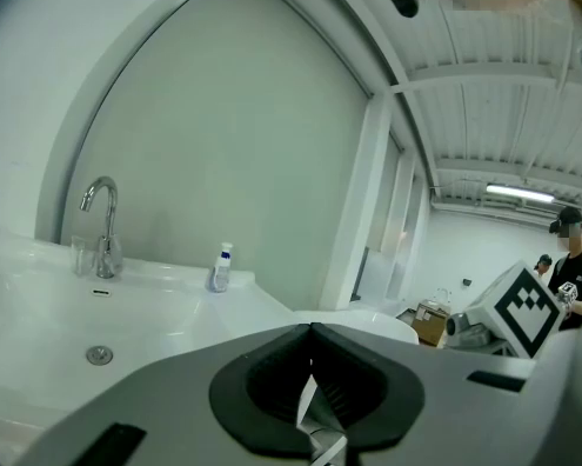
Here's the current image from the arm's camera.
Prompt: Guess how far the spot at pixel (x=261, y=134) is from the lens.
Response: 0.81 meters.

Prompt: For this photo, is the spot at pixel (x=415, y=134) or the spot at pixel (x=462, y=213) closer to the camera?
Response: The spot at pixel (x=415, y=134).

Prompt: What depth would a depth sensor at the camera report for the spot at pixel (x=378, y=253)?
Response: 1.96 meters.

Prompt: Could you estimate how far the spot at pixel (x=356, y=267) is from the camera?
Response: 1.32 meters.

Prompt: Is the spot at pixel (x=408, y=299) nearer than 1 meter to the camera or not? Answer yes or no.
Response: No.

